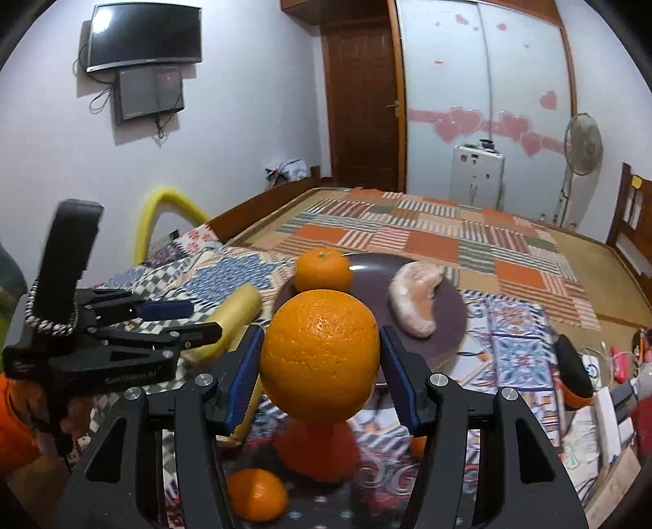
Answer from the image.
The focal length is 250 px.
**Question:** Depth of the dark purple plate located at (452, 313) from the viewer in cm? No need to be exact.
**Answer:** 22 centimeters

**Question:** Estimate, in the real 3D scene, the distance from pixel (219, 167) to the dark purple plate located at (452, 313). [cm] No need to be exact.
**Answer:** 164 centimeters

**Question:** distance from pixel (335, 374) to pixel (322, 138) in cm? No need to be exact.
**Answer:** 298 centimeters

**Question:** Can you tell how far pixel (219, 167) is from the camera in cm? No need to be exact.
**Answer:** 147 centimeters

